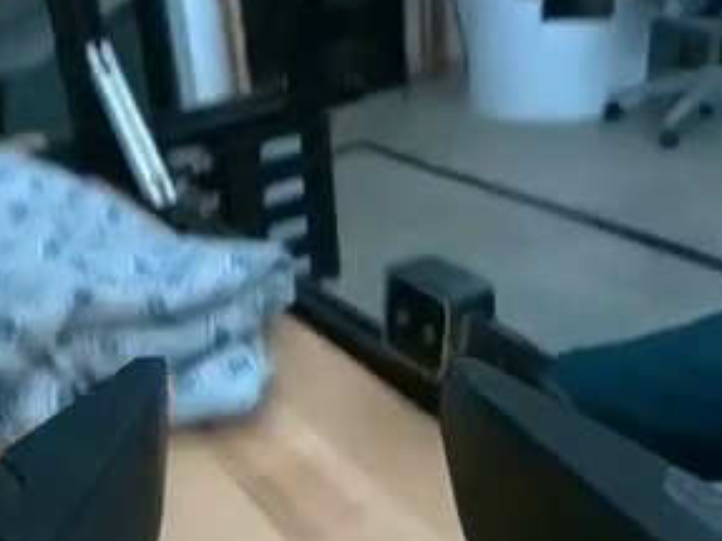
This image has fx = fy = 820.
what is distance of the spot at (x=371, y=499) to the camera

33.3 centimetres.

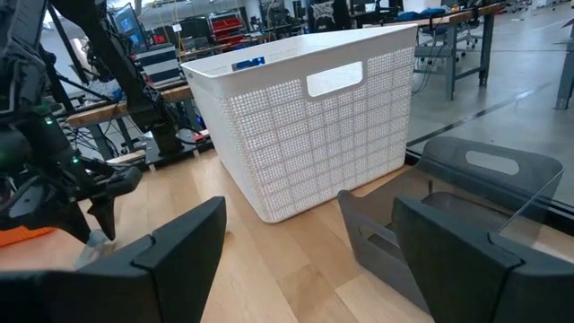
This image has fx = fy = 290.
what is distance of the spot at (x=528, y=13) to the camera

521.9 centimetres.

